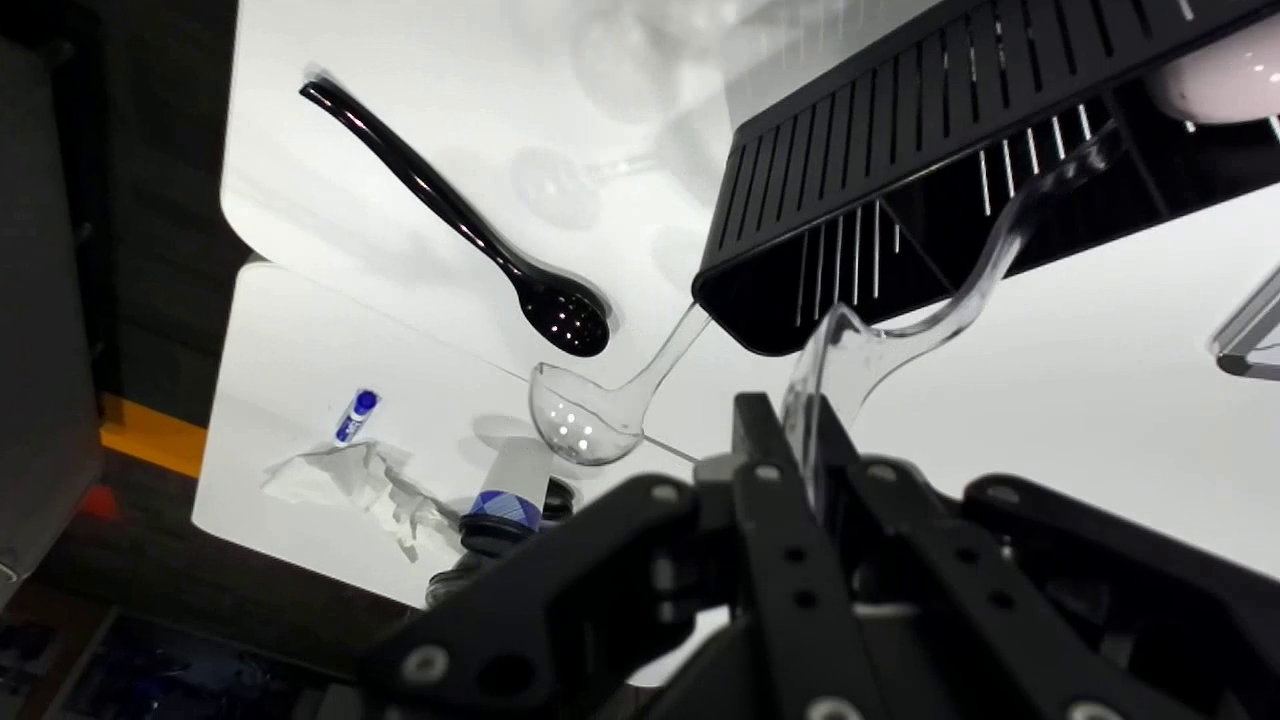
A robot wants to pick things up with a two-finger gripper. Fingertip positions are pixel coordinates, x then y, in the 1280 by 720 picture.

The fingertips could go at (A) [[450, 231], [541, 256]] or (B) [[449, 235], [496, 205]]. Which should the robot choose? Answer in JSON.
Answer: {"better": "B", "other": "slips"}

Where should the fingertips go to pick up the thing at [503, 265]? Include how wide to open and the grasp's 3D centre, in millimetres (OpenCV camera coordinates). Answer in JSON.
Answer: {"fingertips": [[474, 264], [519, 221]], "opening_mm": 62, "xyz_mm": [-100, -79, 491]}

